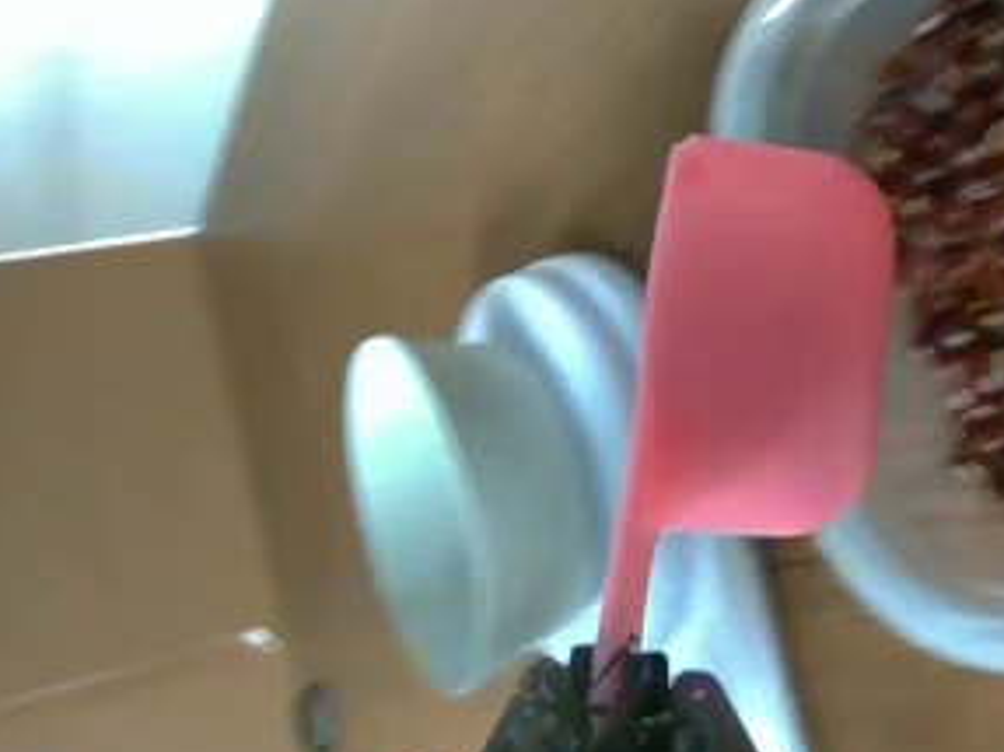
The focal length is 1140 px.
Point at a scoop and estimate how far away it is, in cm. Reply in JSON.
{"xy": [774, 229], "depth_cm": 11.1}
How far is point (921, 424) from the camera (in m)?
0.205
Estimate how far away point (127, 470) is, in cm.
109.1
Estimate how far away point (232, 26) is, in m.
0.786
